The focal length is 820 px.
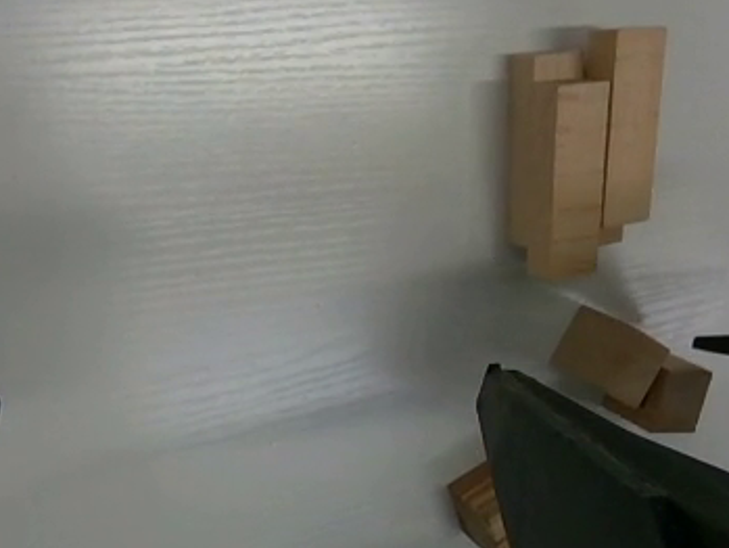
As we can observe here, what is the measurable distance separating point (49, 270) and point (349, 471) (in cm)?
15.0

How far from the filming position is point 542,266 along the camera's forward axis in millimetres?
328

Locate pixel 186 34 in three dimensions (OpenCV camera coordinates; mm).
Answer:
(-57, -77, 260)

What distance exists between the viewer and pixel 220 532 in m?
0.316

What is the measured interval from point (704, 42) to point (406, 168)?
0.154 metres

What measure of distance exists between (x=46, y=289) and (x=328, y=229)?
104mm

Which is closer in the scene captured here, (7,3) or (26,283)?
(7,3)

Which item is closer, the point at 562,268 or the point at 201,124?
the point at 201,124

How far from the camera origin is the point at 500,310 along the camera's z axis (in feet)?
1.162

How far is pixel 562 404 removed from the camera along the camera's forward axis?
121 millimetres

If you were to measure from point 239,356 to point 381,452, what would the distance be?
0.269 ft

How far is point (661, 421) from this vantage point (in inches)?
14.90

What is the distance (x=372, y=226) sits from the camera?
0.313m

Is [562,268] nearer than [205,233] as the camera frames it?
No

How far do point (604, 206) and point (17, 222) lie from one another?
21.8 cm

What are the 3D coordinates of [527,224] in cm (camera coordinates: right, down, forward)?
(6.3, -1.9, 33.2)

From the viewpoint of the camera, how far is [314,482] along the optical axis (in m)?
0.331

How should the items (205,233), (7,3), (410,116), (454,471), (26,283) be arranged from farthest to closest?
(454,471)
(410,116)
(205,233)
(26,283)
(7,3)

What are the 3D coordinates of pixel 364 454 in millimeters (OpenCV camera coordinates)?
(0, 75, 340)

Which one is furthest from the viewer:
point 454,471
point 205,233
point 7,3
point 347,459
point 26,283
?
point 454,471

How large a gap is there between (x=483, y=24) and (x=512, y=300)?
114 mm

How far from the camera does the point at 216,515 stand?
313 mm

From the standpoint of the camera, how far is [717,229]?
406 millimetres
